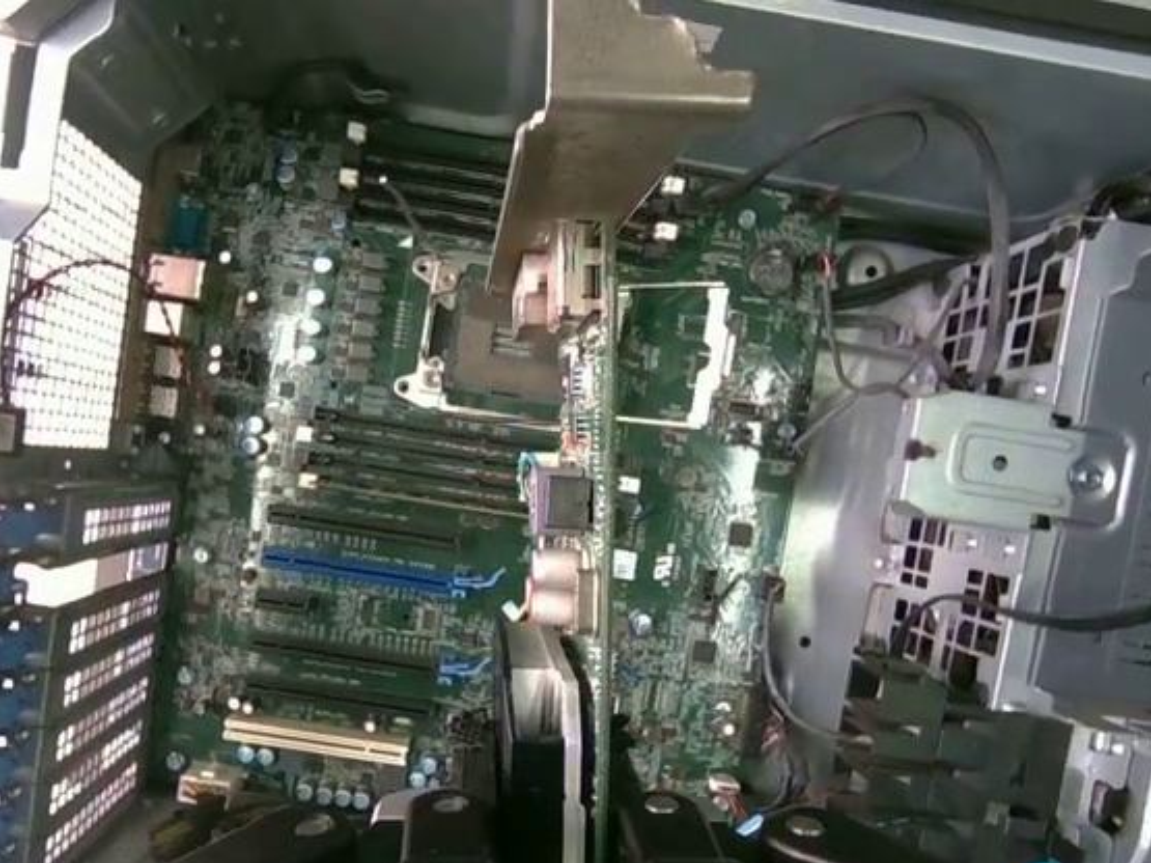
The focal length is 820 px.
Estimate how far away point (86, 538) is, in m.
0.292
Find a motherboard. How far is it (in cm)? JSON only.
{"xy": [415, 467], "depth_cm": 38.2}
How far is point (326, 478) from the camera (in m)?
0.378
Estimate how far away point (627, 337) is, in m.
0.382
